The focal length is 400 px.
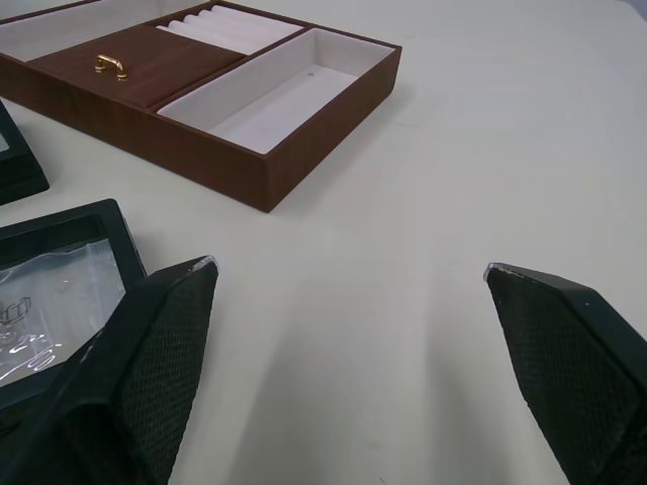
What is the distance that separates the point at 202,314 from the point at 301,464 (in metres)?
0.048

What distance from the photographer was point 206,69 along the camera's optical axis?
0.201 meters

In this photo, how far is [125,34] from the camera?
0.743ft

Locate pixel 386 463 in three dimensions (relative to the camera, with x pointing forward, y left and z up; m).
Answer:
(0.104, -0.017, -0.058)

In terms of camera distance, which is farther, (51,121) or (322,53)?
(322,53)

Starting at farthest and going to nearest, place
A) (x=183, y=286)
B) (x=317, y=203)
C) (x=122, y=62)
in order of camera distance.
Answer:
(x=122, y=62), (x=317, y=203), (x=183, y=286)

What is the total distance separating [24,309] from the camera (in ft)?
0.403

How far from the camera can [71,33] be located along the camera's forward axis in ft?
0.831

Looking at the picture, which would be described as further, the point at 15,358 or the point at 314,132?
the point at 314,132

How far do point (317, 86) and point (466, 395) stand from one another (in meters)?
0.203

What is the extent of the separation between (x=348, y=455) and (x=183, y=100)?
0.161 metres

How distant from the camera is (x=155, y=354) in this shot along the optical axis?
0.065 m

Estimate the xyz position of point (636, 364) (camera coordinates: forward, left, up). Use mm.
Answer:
(58, -47, -18)

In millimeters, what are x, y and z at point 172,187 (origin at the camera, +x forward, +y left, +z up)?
(176, 66, 25)

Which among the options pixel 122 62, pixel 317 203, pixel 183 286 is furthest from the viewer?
pixel 122 62

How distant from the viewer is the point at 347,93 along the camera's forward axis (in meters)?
0.194

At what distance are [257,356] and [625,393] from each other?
9.2cm

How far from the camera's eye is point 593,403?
6.4cm

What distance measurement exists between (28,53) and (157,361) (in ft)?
0.878

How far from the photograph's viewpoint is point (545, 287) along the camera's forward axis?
77mm

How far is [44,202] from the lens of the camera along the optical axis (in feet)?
0.533

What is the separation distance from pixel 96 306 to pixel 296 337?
6.5cm

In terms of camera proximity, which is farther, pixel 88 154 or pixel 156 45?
pixel 156 45
